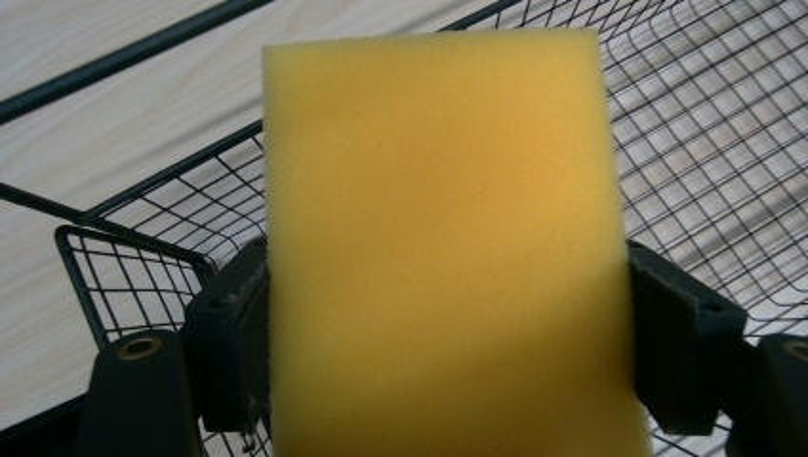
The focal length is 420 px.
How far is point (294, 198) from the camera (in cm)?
7.7
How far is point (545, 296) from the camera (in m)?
0.077
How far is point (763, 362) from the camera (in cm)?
6.1
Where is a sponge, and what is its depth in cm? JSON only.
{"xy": [439, 237], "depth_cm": 7.7}
